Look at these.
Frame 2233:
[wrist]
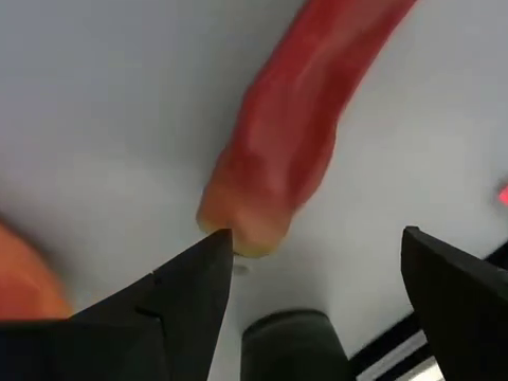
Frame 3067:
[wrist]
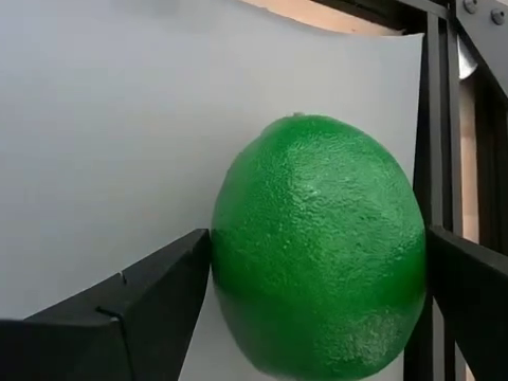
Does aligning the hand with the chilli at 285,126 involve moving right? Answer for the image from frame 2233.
no
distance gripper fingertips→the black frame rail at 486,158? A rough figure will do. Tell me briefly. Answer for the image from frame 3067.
Approximately 6 inches.
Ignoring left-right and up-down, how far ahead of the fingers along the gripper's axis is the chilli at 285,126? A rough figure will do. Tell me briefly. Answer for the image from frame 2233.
About 1 inch along the axis.
